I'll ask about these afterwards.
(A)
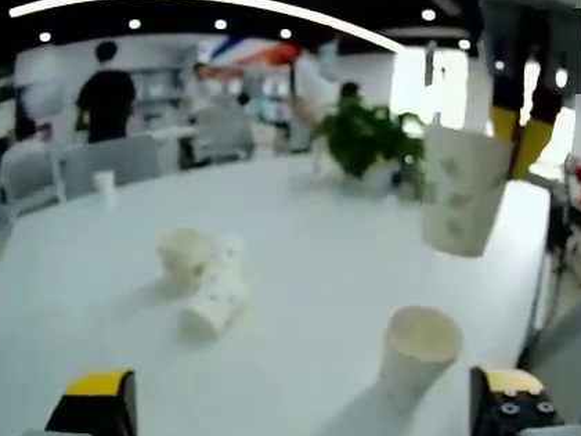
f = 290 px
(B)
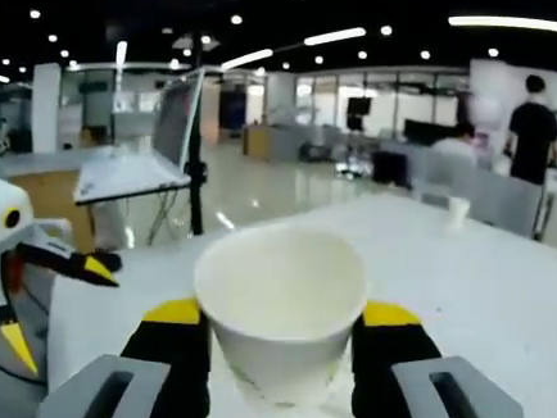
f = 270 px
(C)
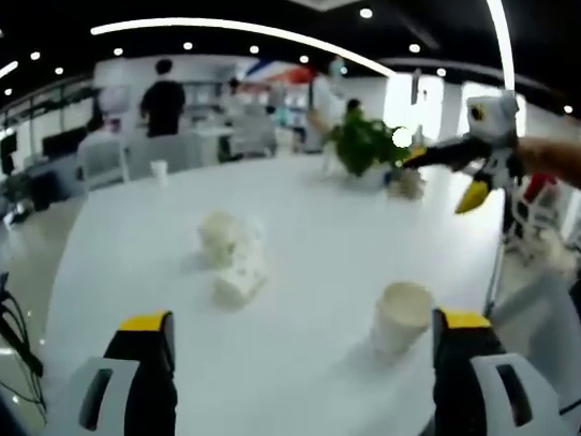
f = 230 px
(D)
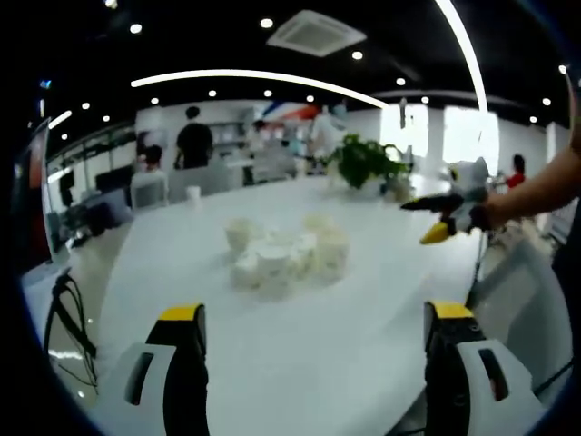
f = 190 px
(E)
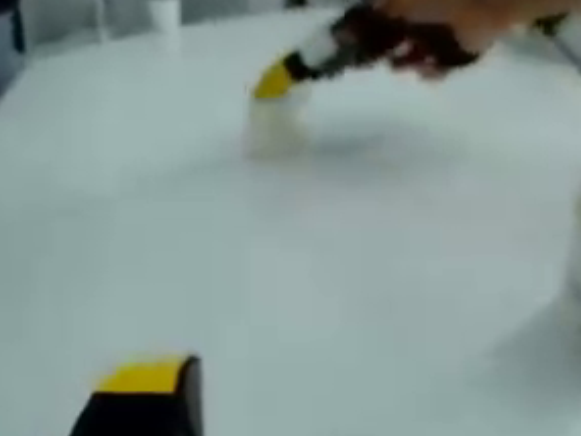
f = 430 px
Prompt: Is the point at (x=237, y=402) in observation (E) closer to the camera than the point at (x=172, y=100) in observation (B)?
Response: Yes.

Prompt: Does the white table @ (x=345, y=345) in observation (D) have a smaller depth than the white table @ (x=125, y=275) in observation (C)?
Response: Yes.

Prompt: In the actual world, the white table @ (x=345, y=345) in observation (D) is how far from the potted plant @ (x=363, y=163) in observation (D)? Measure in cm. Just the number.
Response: 72.8

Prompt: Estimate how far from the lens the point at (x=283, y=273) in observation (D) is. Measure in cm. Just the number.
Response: 30.7

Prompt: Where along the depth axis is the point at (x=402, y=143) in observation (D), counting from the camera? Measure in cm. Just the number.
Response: 494.4

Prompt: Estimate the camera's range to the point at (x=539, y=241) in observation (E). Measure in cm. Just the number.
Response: 28.3

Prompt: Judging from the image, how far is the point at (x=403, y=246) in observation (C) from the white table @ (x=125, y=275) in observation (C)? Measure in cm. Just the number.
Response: 61.9

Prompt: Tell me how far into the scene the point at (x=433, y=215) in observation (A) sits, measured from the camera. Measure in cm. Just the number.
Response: 18.6

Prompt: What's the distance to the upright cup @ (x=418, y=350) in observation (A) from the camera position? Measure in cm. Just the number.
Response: 20.8

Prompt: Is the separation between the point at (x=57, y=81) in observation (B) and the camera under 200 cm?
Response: No.

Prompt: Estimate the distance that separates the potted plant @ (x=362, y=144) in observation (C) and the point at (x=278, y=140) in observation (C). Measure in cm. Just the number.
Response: 208.5

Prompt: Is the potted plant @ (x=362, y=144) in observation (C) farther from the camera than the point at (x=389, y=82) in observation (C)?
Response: No.

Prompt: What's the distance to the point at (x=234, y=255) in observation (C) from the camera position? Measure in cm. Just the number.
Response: 35.3

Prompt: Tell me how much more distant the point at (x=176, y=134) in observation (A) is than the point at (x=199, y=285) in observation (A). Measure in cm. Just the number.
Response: 237.7

